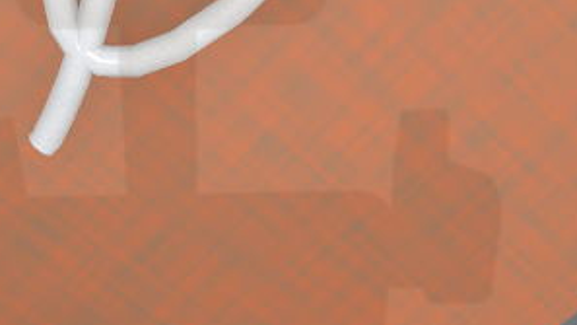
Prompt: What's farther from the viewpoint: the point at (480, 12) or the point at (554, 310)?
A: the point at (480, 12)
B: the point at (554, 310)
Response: B

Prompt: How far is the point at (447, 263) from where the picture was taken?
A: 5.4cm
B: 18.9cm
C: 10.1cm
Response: B

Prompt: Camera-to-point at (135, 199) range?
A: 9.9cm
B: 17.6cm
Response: B

